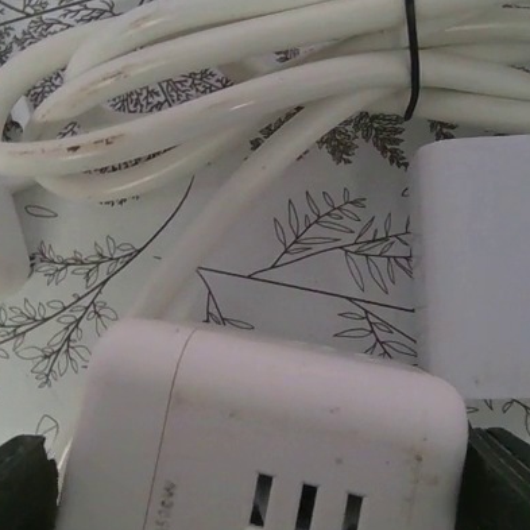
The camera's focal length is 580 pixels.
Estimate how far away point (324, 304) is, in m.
0.14
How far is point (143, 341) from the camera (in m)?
0.09
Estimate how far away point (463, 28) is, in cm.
11.4
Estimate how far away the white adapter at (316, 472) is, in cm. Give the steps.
Actual span: about 5.6 cm
Opposite edges: (70, 446), (458, 488)
Span in the image = sqrt((458 - 70)^2 + (488 - 446)^2) = 390 px
Distance = focal length * actual span / span in the image = 580 * 5.6 / 390 = 8.3 cm
